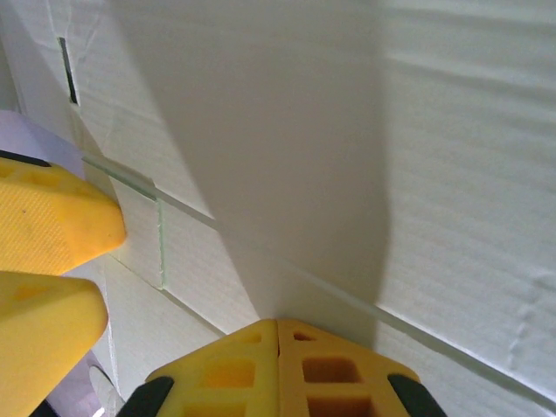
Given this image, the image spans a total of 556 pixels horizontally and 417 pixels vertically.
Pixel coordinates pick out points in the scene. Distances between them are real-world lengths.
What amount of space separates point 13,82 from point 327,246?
0.15 meters

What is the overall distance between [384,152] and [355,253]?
0.072ft

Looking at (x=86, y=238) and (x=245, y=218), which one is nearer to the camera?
(x=245, y=218)

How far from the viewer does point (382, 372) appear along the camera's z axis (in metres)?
0.06

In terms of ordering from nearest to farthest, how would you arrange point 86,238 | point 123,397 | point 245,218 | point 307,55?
1. point 307,55
2. point 245,218
3. point 86,238
4. point 123,397

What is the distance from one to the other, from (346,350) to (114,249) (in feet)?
0.33

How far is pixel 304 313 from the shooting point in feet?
0.28

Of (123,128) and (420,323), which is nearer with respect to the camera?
(420,323)

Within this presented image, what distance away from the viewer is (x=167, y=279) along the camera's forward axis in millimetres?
118

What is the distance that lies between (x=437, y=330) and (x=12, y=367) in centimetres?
8.2

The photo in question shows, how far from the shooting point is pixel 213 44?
0.245 feet

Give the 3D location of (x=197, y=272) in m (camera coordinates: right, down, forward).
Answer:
(-0.025, 0.020, 0.106)

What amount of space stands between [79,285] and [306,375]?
5.5cm

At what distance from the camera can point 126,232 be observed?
0.404ft

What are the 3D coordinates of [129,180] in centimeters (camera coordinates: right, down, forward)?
(-4.8, -0.9, 11.1)

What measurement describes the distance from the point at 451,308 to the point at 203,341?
84 mm

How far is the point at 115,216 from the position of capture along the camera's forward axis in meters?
0.12

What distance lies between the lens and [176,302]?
11.9cm

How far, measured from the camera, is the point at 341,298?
0.252ft

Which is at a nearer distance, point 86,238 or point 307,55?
point 307,55

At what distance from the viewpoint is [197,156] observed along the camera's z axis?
8.9 centimetres

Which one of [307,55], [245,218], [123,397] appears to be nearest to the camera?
[307,55]

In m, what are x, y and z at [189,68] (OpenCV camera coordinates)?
(-0.021, -0.033, 0.081)
